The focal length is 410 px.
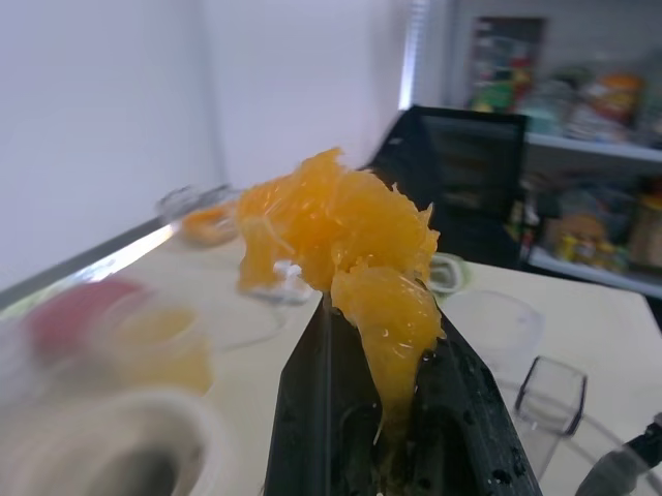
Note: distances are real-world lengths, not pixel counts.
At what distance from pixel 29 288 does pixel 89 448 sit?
1.963 ft

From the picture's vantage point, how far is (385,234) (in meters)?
0.085

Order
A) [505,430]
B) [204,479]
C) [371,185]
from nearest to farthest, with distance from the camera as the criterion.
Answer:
[505,430], [371,185], [204,479]

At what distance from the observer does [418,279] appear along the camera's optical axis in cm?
8.0

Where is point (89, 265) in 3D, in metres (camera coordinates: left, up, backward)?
(0.474, -0.034, -0.807)

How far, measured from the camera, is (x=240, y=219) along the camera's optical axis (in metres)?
0.104

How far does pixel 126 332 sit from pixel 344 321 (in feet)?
1.359

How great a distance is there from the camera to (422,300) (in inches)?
2.76

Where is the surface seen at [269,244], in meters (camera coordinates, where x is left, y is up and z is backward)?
(0.014, 0.001, -0.097)

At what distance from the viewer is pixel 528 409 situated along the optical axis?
0.224 meters

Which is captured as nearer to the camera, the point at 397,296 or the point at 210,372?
the point at 397,296

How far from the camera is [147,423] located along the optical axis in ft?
0.865

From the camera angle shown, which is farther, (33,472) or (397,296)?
(33,472)

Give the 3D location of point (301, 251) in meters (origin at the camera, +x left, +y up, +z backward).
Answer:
(0.006, -0.001, -0.091)

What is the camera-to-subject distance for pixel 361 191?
0.089 m

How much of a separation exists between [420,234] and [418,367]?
3.1cm

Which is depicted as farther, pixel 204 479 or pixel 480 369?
pixel 204 479

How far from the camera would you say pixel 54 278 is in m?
0.748

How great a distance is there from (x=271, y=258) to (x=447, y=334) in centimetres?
4.6

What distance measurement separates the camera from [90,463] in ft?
0.810

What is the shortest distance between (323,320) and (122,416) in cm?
25.2

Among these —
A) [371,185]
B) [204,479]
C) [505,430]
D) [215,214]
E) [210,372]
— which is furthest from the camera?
[215,214]

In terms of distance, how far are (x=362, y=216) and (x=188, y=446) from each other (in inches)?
8.66
